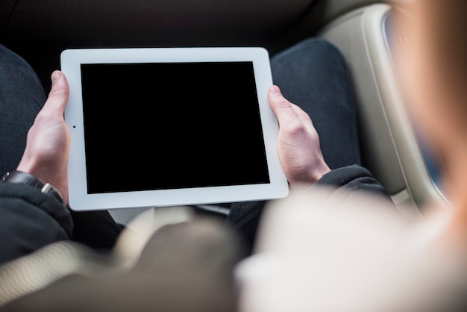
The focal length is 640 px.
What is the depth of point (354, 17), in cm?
88.4
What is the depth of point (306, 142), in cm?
73.9
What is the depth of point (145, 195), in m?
0.704
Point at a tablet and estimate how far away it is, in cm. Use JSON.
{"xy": [171, 126], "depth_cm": 72.4}
